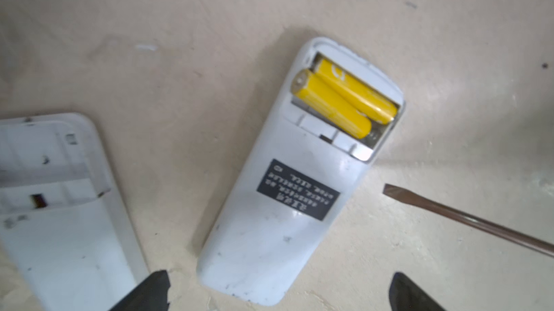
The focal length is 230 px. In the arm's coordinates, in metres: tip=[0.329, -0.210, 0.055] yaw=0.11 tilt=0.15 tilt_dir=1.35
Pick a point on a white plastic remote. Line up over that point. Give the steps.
White plastic remote: pixel (274, 240)
Where the gripper would land: (273, 241)
Gap right in the image ≈ 0.000 m
Gap up in the image ≈ 0.000 m
Image right, in the arm's axes = (cos(yaw), sin(yaw)) = (cos(0.11), sin(0.11)) = (0.994, 0.110)
Image up, in the arm's axes = (-sin(yaw), cos(yaw)) = (-0.110, 0.994)
Move = gap right · image right + gap up · image up = 0.000 · (0.994, 0.110) + 0.000 · (-0.110, 0.994) = (0.000, 0.000) m
Target = tip + move = (0.329, -0.210) + (0.000, 0.000) = (0.329, -0.210) m
Distance to move = √(0.000² + 0.000²) = 0.000 m
Lined up before moving (within 0.02 m)? 0.000 < 0.02, so yes
